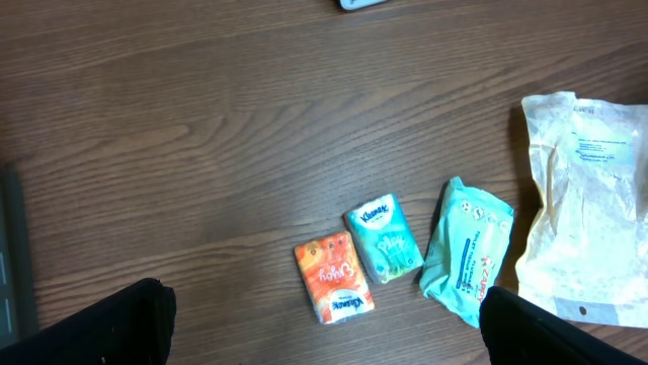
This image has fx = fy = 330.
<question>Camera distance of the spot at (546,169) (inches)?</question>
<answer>About 12.6 inches from the camera.</answer>
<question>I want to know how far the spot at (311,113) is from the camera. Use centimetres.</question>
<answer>Around 34.4 centimetres.</answer>
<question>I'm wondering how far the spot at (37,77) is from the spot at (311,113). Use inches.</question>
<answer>Straight line: 10.8 inches.</answer>
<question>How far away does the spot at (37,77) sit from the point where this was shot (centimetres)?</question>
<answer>That's 32.4 centimetres.</answer>
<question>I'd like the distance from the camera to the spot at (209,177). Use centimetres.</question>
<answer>Depth: 32.4 centimetres.</answer>
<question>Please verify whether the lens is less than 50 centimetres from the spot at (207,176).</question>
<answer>Yes</answer>
